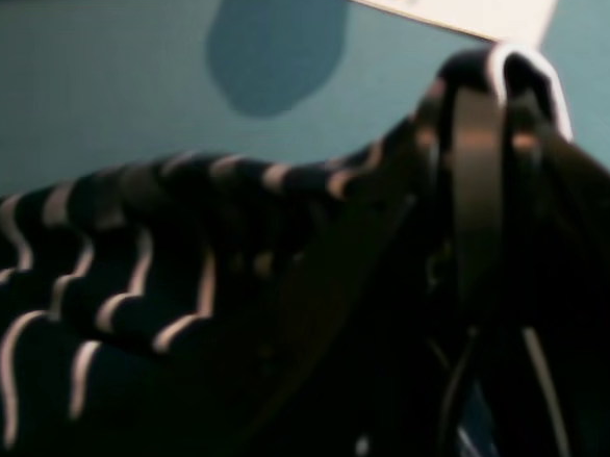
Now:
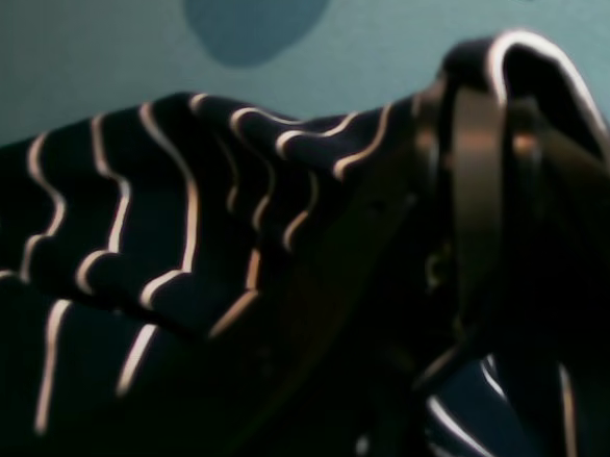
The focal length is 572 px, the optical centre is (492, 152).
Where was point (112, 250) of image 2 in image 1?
[135, 293]
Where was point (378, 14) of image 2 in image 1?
[386, 69]
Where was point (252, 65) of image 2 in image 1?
[270, 114]
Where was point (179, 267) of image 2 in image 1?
[196, 312]
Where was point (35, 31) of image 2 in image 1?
[62, 82]
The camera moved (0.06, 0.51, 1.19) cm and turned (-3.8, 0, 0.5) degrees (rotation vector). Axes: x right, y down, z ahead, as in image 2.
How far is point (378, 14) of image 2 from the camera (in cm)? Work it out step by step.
Match in image 1: (386, 69)
Lens distortion: small
With the camera's turn undone = (386, 69) rotated by (3.8, 0, -0.5) degrees = (384, 31)
Parallax in y = 31 - 14 = 17 px
Pixels from centre = 31 - 152 = -121 px
Depth = (focal length * move down - pixels from centre * move ahead) / parallax = (572 * 0.51 - (-121) * 1.19) / 17 = (291.72 - (-143.99)) / 17 = 435.71 / 17 = 25.6 cm
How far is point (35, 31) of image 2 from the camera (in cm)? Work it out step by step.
Match in image 1: (62, 82)
Lens distortion: small
With the camera's turn undone = (62, 82) rotated by (3.8, 0, -0.5) degrees = (57, 47)
Parallax in x = 57 - 35 = 22 px
Pixels from centre = 57 - 492 = -435 px
Depth = (focal length * move right - pixels from centre * move ahead) / parallax = (572 * 0.06 - (-435) * 1.19) / 22 = (34.32 - (-517.65)) / 22 = 551.97 / 22 = 25.1 cm
